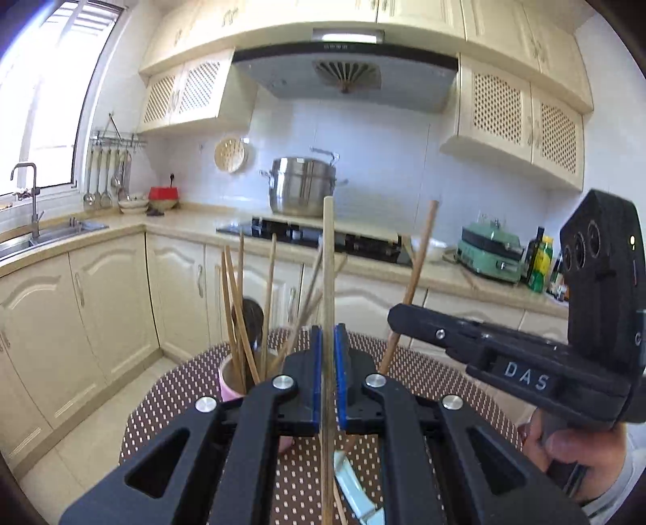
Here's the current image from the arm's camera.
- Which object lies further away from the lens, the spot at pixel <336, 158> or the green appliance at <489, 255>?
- The spot at pixel <336, 158>.
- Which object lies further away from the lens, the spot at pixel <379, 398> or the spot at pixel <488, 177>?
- The spot at pixel <488, 177>.
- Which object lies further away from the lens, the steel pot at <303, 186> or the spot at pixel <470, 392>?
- The steel pot at <303, 186>.
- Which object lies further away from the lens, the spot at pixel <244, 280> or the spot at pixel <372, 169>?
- The spot at pixel <372, 169>.
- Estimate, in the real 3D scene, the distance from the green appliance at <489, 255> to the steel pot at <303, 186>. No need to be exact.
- Approx. 0.73 metres.
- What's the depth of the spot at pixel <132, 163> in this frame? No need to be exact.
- Approx. 1.12 metres.
